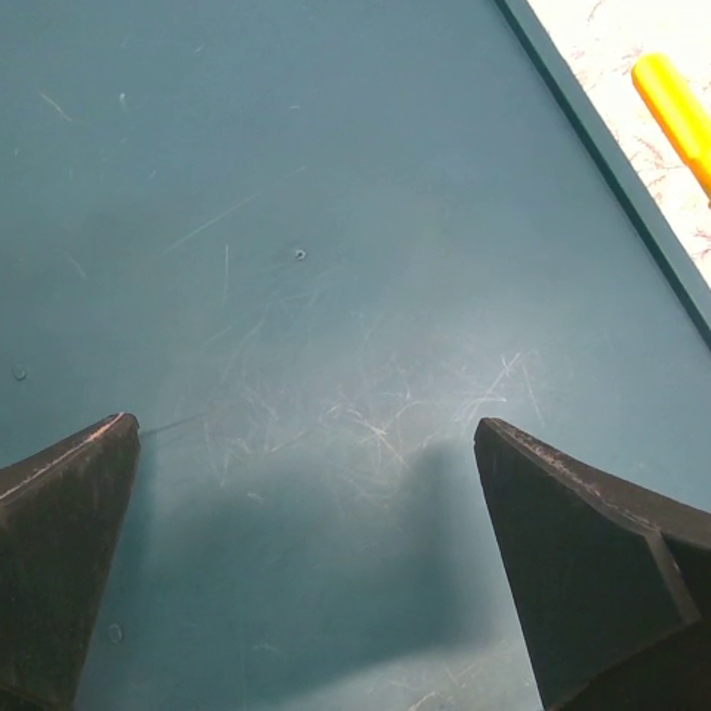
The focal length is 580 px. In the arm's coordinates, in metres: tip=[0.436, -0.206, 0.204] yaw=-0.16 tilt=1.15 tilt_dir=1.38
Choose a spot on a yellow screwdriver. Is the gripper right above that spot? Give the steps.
Yellow screwdriver: pixel (664, 89)
Going straight down, the gripper lands at: (302, 442)
Gap right in the image ≈ 0.171 m
Gap up in the image ≈ 0.172 m
Image right, in the arm's axes = (cos(yaw), sin(yaw)) = (cos(-0.16), sin(-0.16)) = (0.987, -0.159)
Image up, in the arm's axes = (-sin(yaw), cos(yaw)) = (0.159, 0.987)
Move = gap right × image right + gap up × image up = 0.171 × (0.987, -0.159) + 0.172 × (0.159, 0.987) = (0.196, 0.143) m
Goal = tip + move = (0.436, -0.206) + (0.196, 0.143) = (0.632, -0.063) m
Distance to move = √(0.196² + 0.143²) = 0.243 m
Lined up (within 0.02 m)? 0.243 ≥ 0.02, so no
